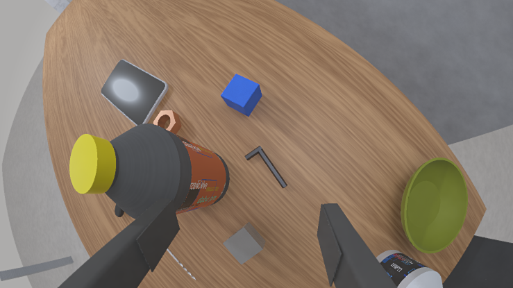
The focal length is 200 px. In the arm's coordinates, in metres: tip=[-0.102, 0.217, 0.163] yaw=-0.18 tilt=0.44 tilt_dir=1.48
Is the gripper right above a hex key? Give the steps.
Hex key: pixel (268, 164)
Spot straight below the gripper: (265, 200)
Gap right in the image ≈ 0.004 m
Gap up in the image ≈ 0.041 m
Image right, in the arm's axes = (cos(yaw), sin(yaw)) = (cos(-0.18), sin(-0.18)) = (0.984, -0.179)
Image up, in the arm's axes = (-sin(yaw), cos(yaw)) = (0.179, 0.984)
Move = gap right * image right + gap up * image up = 0.004 * (0.984, -0.179) + 0.041 * (0.179, 0.984) = (0.011, 0.040) m
Target = tip + move = (-0.102, 0.217) + (0.011, 0.040) = (-0.091, 0.257) m
Distance to move = sqrt(0.011^2 + 0.040^2) = 0.041 m
Lined up (within 0.02 m)? 0.041 >= 0.02, so no
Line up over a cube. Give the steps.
Cube: pixel (245, 243)
Spot straight below the gripper: (265, 200)
Gap right in the image ≈ -0.018 m
Gap up in the image ≈ -0.042 m
Image right, in the arm's axes = (cos(yaw), sin(yaw)) = (cos(-0.18), sin(-0.18)) = (0.984, -0.179)
Image up, in the arm's axes = (-sin(yaw), cos(yaw)) = (0.179, 0.984)
Move = gap right * image right + gap up * image up = -0.018 * (0.984, -0.179) + (-0.042) * (0.179, 0.984) = (-0.025, -0.038) m
Target = tip + move = (-0.102, 0.217) + (-0.025, -0.038) = (-0.127, 0.179) m
Distance to move = sqrt((-0.025)^2 + (-0.038)^2) = 0.045 m
Already lined up (within 0.02 m)? 0.045 >= 0.02, so no
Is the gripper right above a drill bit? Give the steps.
Drill bit: pixel (178, 261)
Spot straight below the gripper: (265, 200)
Gap right in the image ≈ -0.115 m
Gap up in the image ≈ -0.087 m
Image right, in the arm's axes = (cos(yaw), sin(yaw)) = (cos(-0.18), sin(-0.18)) = (0.984, -0.179)
Image up, in the arm's axes = (-sin(yaw), cos(yaw)) = (0.179, 0.984)
Move = gap right * image right + gap up * image up = -0.115 * (0.984, -0.179) + (-0.087) * (0.179, 0.984) = (-0.129, -0.065) m
Target = tip + move = (-0.102, 0.217) + (-0.129, -0.065) = (-0.231, 0.152) m
Distance to move = sqrt((-0.129)^2 + (-0.065)^2) = 0.144 m
Lined up (within 0.02 m)? 0.144 >= 0.02, so no
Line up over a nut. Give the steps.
Nut: pixel (165, 117)
Spot straight below the gripper: (265, 200)
Gap right in the image ≈ -0.135 m
Gap up in the image ≈ 0.101 m
Image right, in the arm's axes = (cos(yaw), sin(yaw)) = (cos(-0.18), sin(-0.18)) = (0.984, -0.179)
Image up, in the arm's axes = (-sin(yaw), cos(yaw)) = (0.179, 0.984)
Move = gap right * image right + gap up * image up = -0.135 * (0.984, -0.179) + 0.101 * (0.179, 0.984) = (-0.115, 0.124) m
Target = tip + move = (-0.102, 0.217) + (-0.115, 0.124) = (-0.217, 0.341) m
Distance to move = sqrt((-0.115)^2 + 0.124^2) = 0.169 m
Already lined up (within 0.02 m)? 0.169 >= 0.02, so no
